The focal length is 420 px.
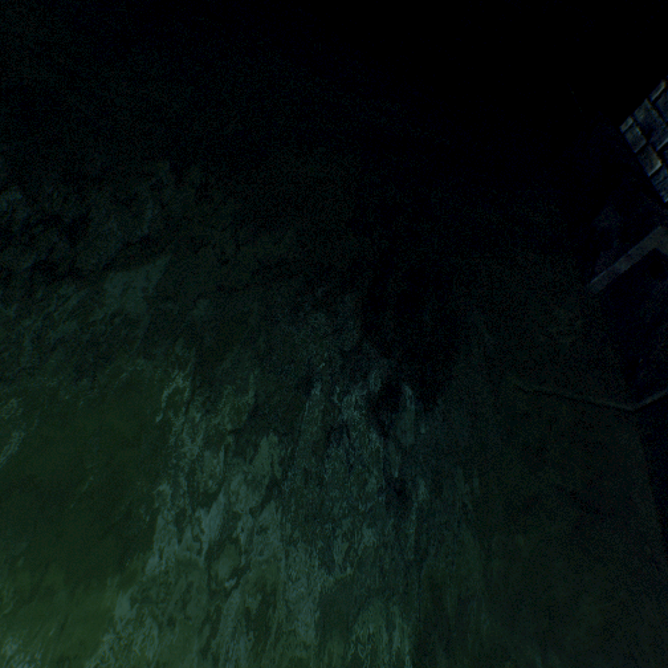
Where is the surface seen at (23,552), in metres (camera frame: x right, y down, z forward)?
(-0.65, 0.46, 0.92)

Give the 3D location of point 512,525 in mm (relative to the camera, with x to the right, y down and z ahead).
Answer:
(509, 546, 1175)

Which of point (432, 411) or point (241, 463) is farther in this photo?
point (432, 411)

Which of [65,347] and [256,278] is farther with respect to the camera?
[256,278]

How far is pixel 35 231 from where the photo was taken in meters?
1.37

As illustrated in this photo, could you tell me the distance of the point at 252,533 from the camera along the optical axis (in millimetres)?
1081

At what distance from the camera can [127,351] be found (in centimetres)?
124

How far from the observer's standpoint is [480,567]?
42.7 inches

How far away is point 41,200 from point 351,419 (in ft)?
4.06

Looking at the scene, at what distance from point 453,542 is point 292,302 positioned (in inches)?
36.5

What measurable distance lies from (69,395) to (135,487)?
300mm

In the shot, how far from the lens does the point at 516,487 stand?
1251 mm

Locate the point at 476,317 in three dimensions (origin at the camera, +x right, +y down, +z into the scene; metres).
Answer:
(0.56, -0.06, 1.64)

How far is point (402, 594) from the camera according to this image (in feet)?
3.64

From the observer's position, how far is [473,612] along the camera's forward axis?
1017 millimetres

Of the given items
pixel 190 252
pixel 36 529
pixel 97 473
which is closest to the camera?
pixel 36 529

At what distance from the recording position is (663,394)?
1442mm

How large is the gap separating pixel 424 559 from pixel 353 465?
326mm

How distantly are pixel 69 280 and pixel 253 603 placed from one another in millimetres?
1042

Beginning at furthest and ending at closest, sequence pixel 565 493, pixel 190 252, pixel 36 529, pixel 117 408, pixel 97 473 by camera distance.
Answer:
1. pixel 190 252
2. pixel 565 493
3. pixel 117 408
4. pixel 97 473
5. pixel 36 529

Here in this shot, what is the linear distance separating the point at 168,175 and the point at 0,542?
131 cm

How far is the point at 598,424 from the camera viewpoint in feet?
4.81

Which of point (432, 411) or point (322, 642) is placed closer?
point (322, 642)
